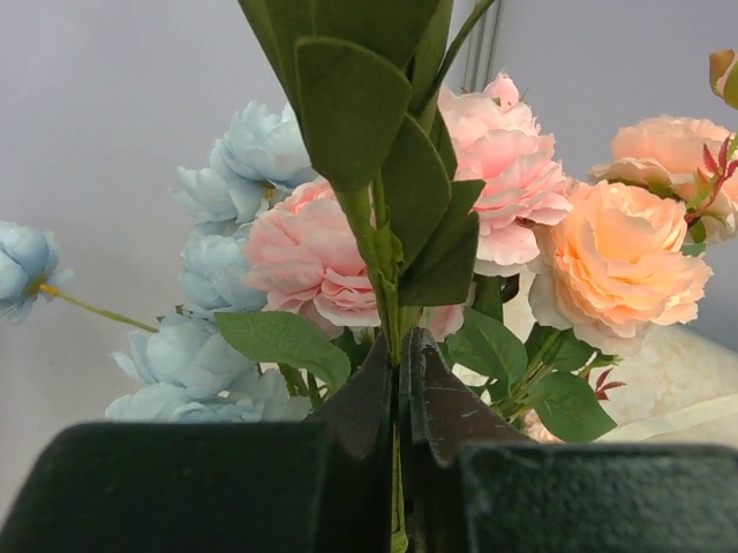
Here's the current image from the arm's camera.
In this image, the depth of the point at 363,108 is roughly 7.3 centimetres.
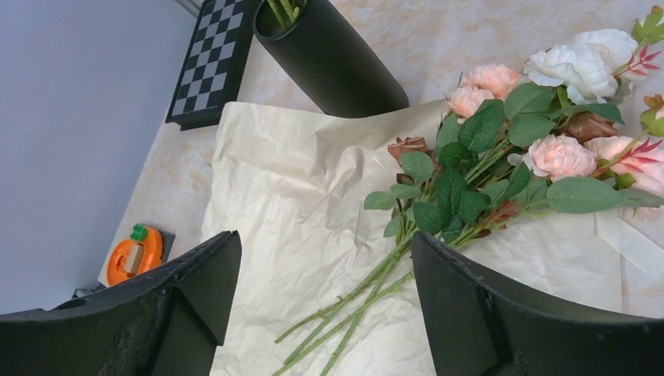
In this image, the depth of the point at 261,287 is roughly 48.5 centimetres.
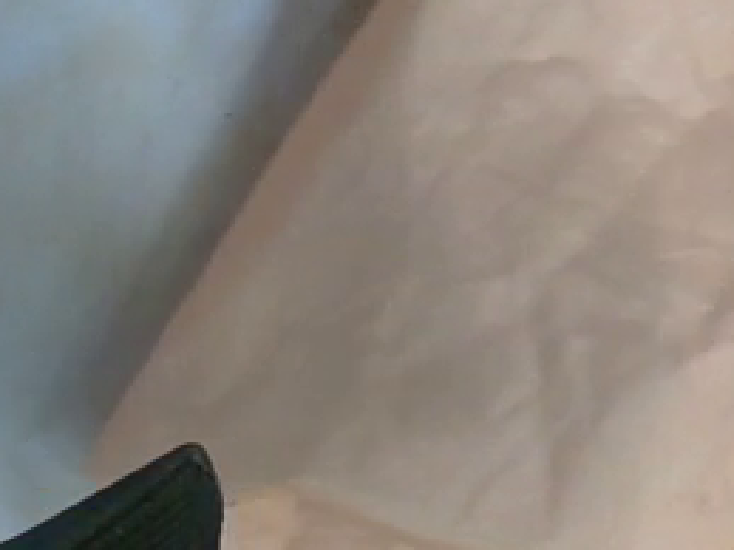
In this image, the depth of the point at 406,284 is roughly 20.4 centimetres.
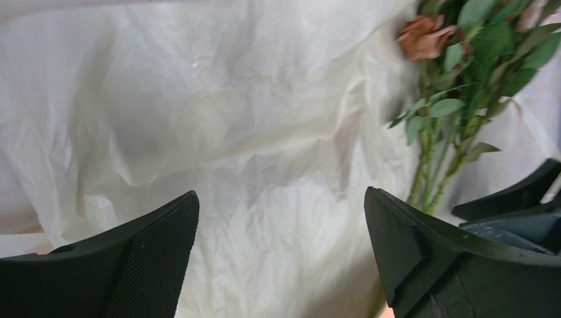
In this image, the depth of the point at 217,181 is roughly 20.1 centimetres.
